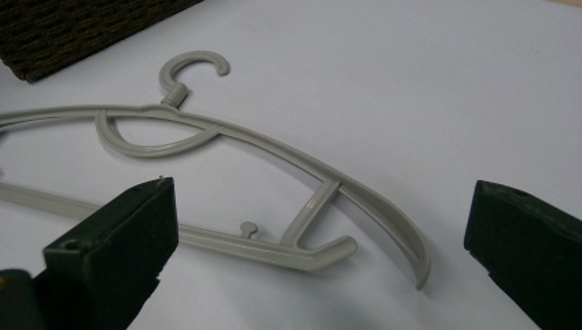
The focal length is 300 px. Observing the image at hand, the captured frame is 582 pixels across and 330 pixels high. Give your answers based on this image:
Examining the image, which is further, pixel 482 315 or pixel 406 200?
pixel 406 200

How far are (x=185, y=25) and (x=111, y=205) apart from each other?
0.344 metres

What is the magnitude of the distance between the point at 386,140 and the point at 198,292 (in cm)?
15.5

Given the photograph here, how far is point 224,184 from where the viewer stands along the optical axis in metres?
0.206

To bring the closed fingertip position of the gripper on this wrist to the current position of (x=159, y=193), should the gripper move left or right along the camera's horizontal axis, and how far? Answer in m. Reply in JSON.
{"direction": "left", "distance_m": 0.043}

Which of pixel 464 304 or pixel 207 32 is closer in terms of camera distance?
pixel 464 304

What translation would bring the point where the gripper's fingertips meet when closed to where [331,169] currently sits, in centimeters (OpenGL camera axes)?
(1.8, 0.3, -8.4)

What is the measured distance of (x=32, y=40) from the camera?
295 millimetres

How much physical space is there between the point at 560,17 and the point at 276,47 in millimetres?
265

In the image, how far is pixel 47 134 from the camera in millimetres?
263

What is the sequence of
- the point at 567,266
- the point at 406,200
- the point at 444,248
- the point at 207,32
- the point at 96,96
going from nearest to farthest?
the point at 567,266 → the point at 444,248 → the point at 406,200 → the point at 96,96 → the point at 207,32

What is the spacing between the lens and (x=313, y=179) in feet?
0.656

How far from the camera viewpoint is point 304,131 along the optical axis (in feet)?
0.746

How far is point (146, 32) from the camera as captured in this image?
356 mm

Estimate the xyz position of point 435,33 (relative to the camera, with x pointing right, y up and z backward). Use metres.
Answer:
(0.139, 0.125, -0.284)

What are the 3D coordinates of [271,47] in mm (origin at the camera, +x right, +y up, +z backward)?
(-20, 119, -304)

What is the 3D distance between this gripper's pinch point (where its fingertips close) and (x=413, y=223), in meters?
0.078

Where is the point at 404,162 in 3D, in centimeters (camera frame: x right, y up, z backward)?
(7.6, 0.1, -19.9)

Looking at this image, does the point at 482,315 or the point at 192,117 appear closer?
the point at 482,315

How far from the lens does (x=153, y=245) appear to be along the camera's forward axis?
0.073 meters

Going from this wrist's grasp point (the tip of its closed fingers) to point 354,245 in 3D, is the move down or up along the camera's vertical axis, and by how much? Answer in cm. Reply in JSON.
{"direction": "down", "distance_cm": 3.8}

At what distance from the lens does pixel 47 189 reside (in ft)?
0.736

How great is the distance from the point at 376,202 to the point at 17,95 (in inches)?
14.61

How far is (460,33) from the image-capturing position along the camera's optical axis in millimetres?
279

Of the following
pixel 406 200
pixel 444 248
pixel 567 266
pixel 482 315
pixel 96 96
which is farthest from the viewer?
pixel 96 96

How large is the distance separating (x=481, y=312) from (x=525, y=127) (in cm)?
13.6

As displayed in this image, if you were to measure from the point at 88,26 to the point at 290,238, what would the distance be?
325 millimetres
